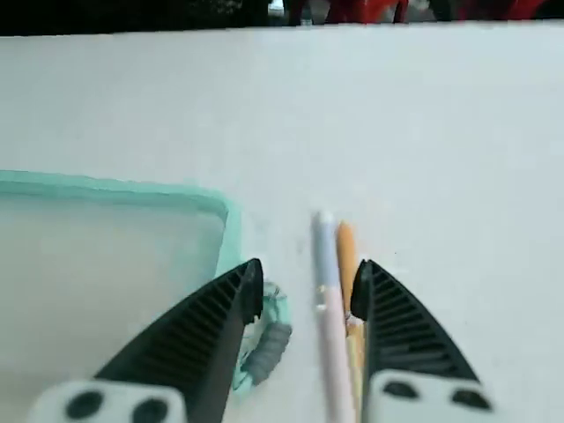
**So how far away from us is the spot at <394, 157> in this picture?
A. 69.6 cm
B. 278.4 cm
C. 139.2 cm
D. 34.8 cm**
D

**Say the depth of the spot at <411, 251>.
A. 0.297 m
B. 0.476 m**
A

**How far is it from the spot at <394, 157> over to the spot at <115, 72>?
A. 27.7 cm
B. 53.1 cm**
A

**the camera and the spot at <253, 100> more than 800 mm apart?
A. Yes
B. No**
B

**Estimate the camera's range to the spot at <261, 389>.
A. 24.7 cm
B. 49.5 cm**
A

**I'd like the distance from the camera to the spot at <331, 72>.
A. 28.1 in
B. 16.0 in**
B

